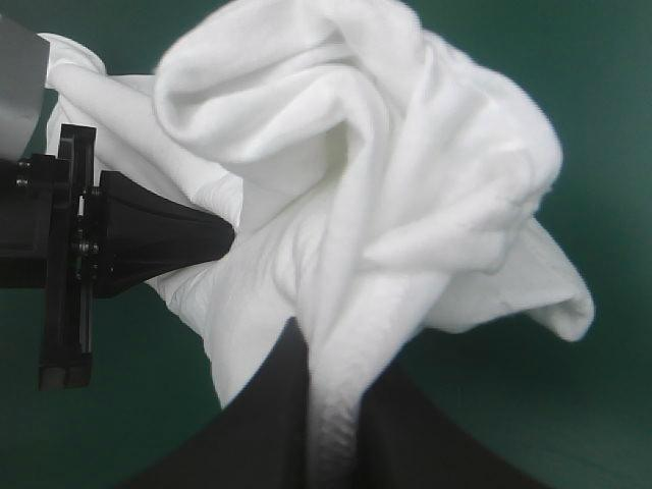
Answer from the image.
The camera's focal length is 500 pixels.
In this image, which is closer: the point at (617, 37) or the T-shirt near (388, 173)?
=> The T-shirt near (388, 173).
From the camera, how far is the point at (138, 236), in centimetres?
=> Approx. 22.5 centimetres.
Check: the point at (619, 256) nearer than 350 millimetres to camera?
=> Yes.
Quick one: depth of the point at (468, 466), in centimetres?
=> Approx. 6.5 centimetres.
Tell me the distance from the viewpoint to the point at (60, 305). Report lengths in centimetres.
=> Approx. 19.3 centimetres.
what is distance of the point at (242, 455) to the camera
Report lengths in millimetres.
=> Approx. 66 millimetres.
